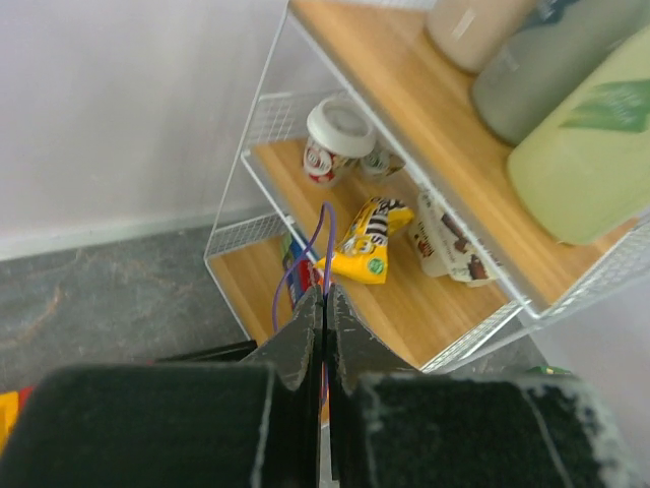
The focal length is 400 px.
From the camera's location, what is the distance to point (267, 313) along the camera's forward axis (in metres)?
0.597

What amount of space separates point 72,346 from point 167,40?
0.377 metres

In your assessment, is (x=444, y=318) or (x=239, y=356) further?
(x=239, y=356)

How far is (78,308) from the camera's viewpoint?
513 mm

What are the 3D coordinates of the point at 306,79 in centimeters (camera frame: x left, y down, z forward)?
(3.4, -22.1, 53.2)

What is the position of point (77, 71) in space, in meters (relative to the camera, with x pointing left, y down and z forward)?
(0.251, -0.171, 0.390)

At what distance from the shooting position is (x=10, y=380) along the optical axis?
17.57 inches

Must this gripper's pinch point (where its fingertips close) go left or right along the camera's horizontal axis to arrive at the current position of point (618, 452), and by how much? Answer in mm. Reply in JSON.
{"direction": "right", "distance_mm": 24}

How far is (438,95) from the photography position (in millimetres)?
314

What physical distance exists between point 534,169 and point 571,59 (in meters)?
0.076

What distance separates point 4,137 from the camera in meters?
0.411

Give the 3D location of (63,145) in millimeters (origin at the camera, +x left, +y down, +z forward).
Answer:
(305, -113, 449)

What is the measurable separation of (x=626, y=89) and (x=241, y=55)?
1.268ft

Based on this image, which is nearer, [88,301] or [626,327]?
[88,301]

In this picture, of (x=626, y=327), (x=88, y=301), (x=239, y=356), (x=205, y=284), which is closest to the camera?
(x=239, y=356)

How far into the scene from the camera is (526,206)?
0.885 feet

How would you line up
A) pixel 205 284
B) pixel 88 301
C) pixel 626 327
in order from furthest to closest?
pixel 626 327 → pixel 205 284 → pixel 88 301

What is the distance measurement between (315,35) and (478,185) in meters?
0.167

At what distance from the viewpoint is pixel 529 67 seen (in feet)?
0.915

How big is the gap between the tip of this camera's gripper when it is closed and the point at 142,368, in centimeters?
11.6

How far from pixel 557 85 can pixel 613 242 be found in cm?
12.6

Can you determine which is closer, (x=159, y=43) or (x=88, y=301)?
(x=159, y=43)

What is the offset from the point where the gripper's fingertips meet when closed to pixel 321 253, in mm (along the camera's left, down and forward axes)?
(7, -11, 239)

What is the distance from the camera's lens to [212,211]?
0.673m

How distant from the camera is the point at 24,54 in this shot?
1.173 feet

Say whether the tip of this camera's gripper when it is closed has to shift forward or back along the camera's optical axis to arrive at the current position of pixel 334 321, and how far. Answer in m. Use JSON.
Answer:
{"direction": "back", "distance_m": 0.042}

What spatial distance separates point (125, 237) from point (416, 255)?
433 mm
